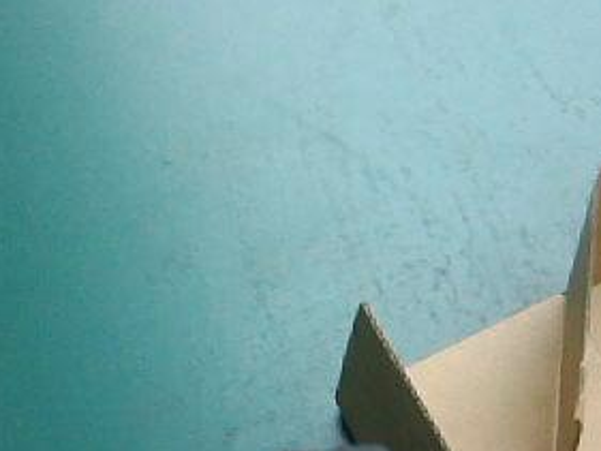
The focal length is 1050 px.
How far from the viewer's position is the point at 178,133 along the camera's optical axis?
47.5 cm

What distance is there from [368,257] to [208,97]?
110 mm

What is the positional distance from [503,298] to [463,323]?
2.0 cm

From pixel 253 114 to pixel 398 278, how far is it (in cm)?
10.4

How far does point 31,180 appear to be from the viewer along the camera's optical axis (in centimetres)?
46.8

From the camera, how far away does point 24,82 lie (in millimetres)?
494

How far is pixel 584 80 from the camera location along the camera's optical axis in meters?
0.475

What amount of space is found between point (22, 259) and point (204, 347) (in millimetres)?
89

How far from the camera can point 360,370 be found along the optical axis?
365 millimetres

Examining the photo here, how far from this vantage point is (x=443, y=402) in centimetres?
40.5

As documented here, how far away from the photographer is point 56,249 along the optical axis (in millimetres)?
450

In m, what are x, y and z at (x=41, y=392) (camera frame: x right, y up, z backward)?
(-0.102, -0.066, -0.420)

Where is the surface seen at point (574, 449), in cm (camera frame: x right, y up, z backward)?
(9.5, -7.8, -36.6)

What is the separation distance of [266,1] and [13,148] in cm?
13.7

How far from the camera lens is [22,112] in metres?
0.485

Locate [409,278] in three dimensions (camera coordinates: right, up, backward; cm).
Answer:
(4.5, -2.2, -43.4)

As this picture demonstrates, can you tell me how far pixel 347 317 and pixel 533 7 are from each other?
0.179 meters

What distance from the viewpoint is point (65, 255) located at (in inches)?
17.68
